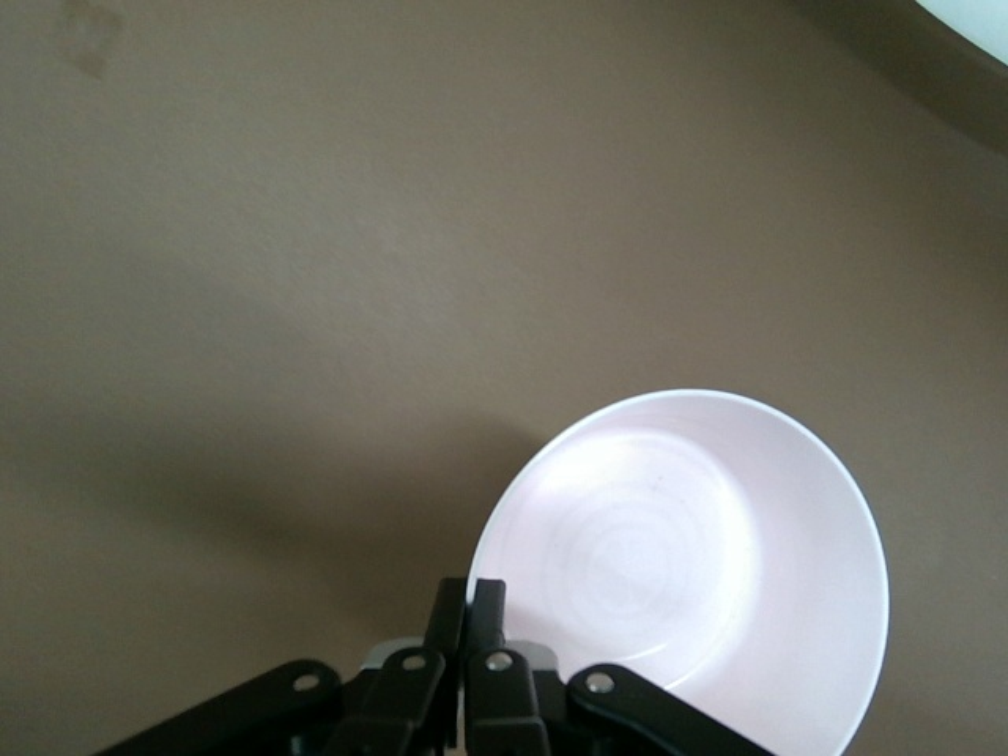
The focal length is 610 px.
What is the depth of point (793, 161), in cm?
34.2
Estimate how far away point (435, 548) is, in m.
0.302
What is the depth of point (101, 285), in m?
0.261
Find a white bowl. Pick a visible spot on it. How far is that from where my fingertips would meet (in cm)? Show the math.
Where the fingertips would meet: at (470, 615), depth ≈ 16.4 cm
White bowl: at (687, 542), depth ≈ 20.0 cm
Forward = object depth − fingertip depth = 20.0 − 16.4 = 3.6 cm
Right of the fingertips ≈ 6.9 cm
Down from the fingertips ≈ -1.0 cm
Total distance = √(forward² + right² + down²) = √(3.6² + 6.9² + (-1.0)²) = 7.8 cm
